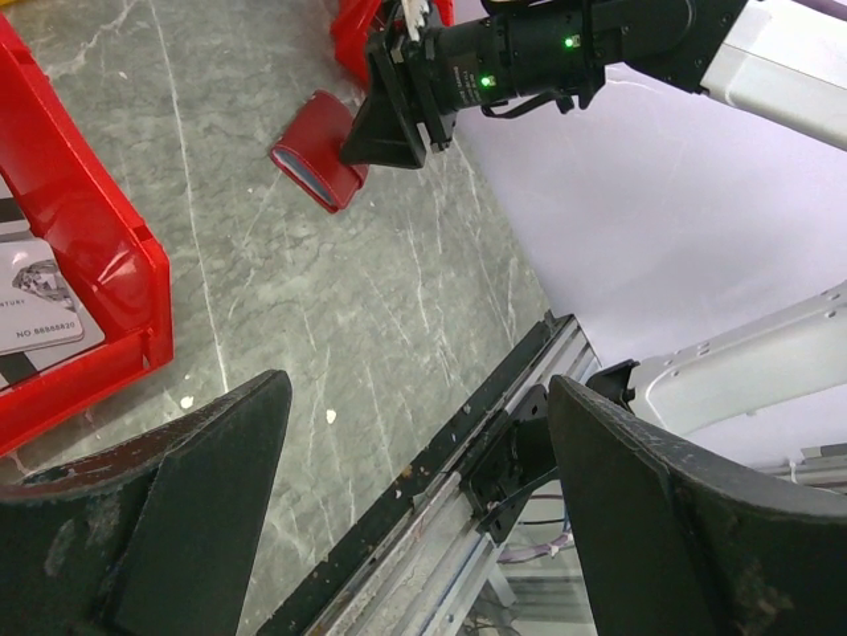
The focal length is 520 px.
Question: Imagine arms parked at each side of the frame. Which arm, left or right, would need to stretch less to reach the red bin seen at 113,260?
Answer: left

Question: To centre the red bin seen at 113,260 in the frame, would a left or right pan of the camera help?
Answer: left

